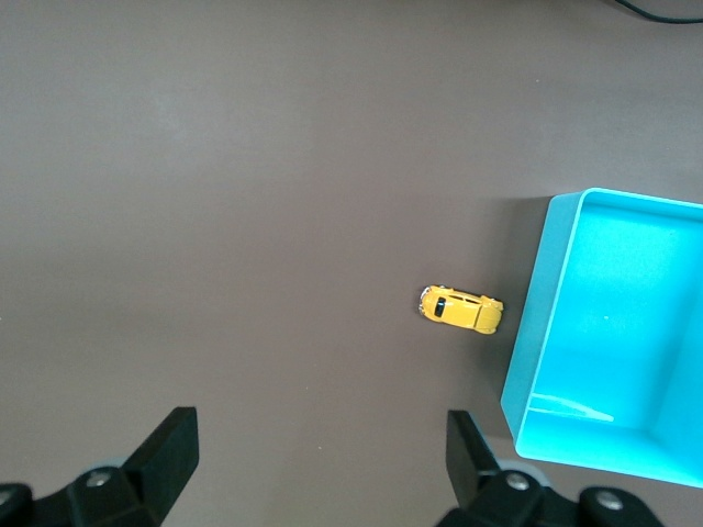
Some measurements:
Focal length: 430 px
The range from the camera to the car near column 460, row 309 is 542 mm.
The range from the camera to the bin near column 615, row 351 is 574 mm.
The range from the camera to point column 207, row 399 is 615 mm.
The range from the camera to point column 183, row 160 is 555 mm.
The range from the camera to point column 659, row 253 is 548 mm.
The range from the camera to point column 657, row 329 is 565 mm.
